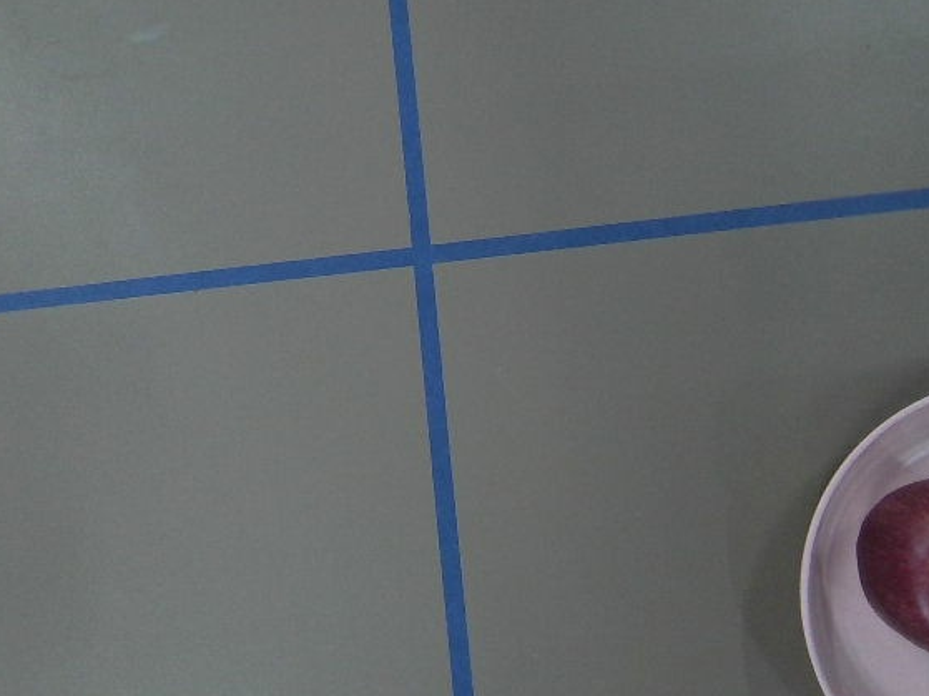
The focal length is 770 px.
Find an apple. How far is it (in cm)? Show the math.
Pixel: (921, 562)
Edges: (909, 485), (909, 640)
Span in pixels = 640 - 485 = 155 px
Actual span ≈ 6.3 cm
Depth = focal length * actual span / span in pixels = 770 * 6.3 / 155 = 31.3 cm
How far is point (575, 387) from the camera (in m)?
0.39
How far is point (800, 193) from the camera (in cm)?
38.9
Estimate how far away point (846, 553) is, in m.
0.37
